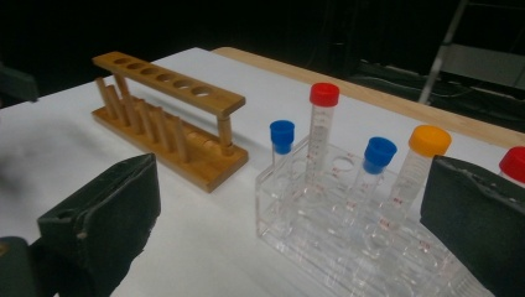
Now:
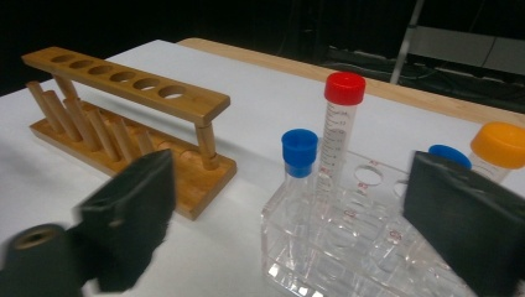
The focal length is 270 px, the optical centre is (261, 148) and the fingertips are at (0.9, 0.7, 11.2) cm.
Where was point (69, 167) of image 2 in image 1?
[119, 145]
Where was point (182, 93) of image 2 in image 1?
[209, 92]
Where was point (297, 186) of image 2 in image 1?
[283, 162]
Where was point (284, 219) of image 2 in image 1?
[272, 187]
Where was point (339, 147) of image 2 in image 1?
[321, 140]
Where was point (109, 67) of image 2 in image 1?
[156, 69]
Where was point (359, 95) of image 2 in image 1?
[334, 100]
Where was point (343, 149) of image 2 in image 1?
[326, 142]
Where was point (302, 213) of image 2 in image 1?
[286, 184]
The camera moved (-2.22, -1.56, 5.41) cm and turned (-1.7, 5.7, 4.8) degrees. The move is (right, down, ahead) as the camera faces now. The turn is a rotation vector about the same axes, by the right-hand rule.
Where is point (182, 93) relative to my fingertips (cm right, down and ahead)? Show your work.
Match in image 1: (209, 92)
Lens distortion: small
Without the rotation = (209, 92) rotated by (1.7, -5.7, -4.8) degrees = (175, 88)
Parallax in x = 175 - 182 = -7 px, too small to triangulate
Estimated depth ~ 22.8 cm
Right of the camera = (x - centre x) * depth / focal length = (182 - 261) * 22.8 / 270 = -6.7 cm
Down from the camera = (y - centre y) * depth / focal length = (93 - 148) * 22.8 / 270 = -4.6 cm
Offset = (right, down, depth) - fingertips = (-6.7, -4.6, 22.8) - (0.9, 0.7, 11.2) = (-7.6, -5.3, 11.6) cm
Between the fingers? no
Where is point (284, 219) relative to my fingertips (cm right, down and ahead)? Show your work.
Match in image 1: (272, 187)
Lens distortion: small
Without the rotation = (272, 187) rotated by (1.7, -5.7, -4.8) degrees = (248, 179)
Parallax in y = 179 - 219 = -40 px
Pixels from centre = 179 - 148 = 31 px
Depth = (focal length * move down - pixels from centre * move ahead) / parallax = (270 * (-1.56) - 31 * 5.41) / (-40) = (-421.2 - 167.71) / (-40) = -588.91 / (-40) = 14.7 cm
Right of the camera = (x - centre x) * depth / focal length = (284 - 261) * 14.7 / 270 = 1.3 cm
Down from the camera = (y - centre y) * depth / focal length = (219 - 148) * 14.7 / 270 = 3.9 cm
Offset = (right, down, depth) - fingertips = (1.3, 3.9, 14.7) - (0.9, 0.7, 11.2) = (0.4, 3.2, 3.5) cm
Between the fingers? no
